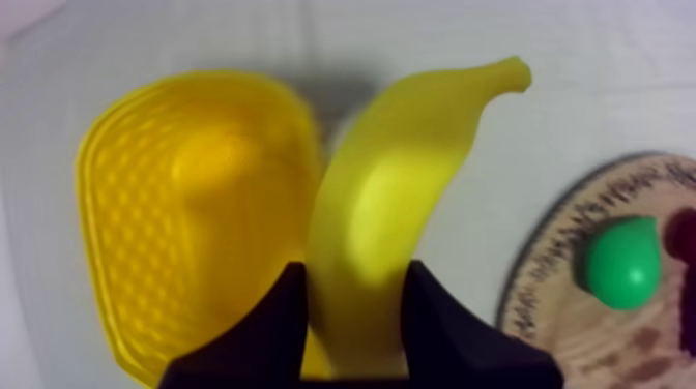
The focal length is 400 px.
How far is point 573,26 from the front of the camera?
295 millimetres

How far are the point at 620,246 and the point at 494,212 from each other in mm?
111

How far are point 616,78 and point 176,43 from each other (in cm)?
41.9

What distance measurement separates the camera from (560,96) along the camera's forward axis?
0.30 meters

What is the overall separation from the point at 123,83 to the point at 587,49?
1.488 ft

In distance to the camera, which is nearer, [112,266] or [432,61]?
[112,266]

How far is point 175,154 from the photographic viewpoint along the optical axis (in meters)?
0.32

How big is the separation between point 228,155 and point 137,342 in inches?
6.94

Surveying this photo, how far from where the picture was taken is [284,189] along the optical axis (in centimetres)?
32.6

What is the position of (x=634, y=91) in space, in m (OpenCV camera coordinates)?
(0.263, -0.098, 0.289)

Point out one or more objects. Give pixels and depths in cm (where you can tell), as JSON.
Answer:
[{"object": "yellow basket", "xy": [175, 238], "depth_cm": 32.9}, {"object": "banana", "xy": [400, 197]}]

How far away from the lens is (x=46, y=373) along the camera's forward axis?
1.345 feet

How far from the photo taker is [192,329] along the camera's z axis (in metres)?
0.32

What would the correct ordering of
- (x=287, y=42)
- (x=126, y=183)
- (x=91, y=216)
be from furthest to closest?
(x=287, y=42)
(x=126, y=183)
(x=91, y=216)

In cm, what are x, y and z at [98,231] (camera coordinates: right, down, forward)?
(-19.3, 2.6, 26.8)

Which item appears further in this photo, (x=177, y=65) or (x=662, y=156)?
(x=177, y=65)

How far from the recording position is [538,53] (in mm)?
302

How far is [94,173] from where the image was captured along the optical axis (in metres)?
0.26
